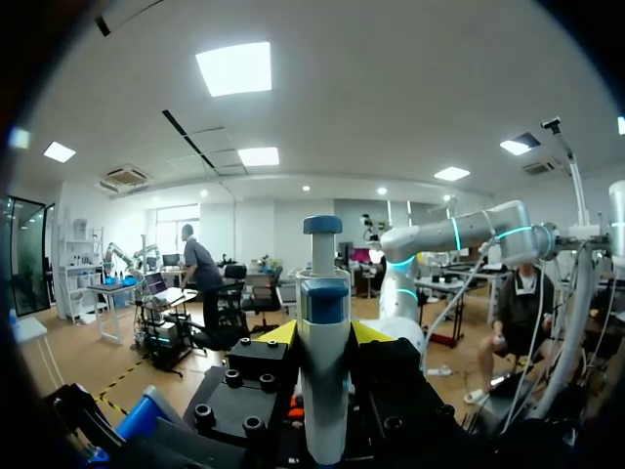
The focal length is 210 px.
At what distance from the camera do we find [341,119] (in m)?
2.086

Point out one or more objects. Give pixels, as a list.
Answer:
- pipette (322, 411)

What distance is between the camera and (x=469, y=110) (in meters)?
1.513

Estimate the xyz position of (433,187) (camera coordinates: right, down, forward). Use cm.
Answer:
(265.6, -138.5, 435.3)

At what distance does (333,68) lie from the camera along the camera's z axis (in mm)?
1258

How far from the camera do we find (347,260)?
5.323m

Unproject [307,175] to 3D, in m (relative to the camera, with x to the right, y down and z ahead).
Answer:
(-0.292, -1.311, 3.770)

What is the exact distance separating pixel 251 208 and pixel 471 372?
5310 mm

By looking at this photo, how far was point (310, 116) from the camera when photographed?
6.612 ft

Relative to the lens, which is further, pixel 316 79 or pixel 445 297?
pixel 445 297

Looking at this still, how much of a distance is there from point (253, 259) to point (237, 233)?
88.2 cm

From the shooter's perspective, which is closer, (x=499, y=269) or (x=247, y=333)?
(x=247, y=333)

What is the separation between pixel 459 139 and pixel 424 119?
785 mm

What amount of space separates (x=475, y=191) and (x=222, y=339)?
6575 mm

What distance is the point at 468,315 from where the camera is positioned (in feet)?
8.901

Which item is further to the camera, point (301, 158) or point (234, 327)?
point (301, 158)

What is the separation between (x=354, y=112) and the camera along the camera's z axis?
194.3 cm

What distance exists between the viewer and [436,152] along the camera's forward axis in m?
2.763
